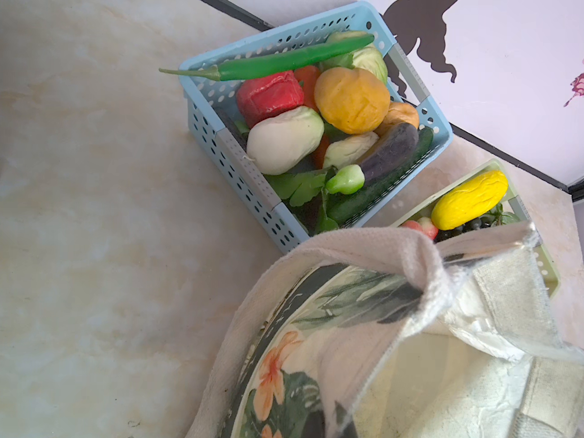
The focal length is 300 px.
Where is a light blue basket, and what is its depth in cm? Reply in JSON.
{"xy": [207, 92], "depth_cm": 29.0}
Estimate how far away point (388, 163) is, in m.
0.327
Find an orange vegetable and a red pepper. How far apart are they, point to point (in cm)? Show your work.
Orange vegetable: pixel (306, 74), depth ≈ 35.4 cm
Red pepper: pixel (267, 96), depth ≈ 33.0 cm
Gap across the image ≈ 5.5 cm
Depth gap = 35.4 − 33.0 = 2.4 cm
Distance = √(gap across the image² + depth gap²) = √(5.5² + 2.4²) = 6.0 cm
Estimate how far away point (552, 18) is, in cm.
43.7
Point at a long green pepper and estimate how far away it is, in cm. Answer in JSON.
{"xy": [246, 68], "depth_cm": 28.9}
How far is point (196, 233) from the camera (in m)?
0.318
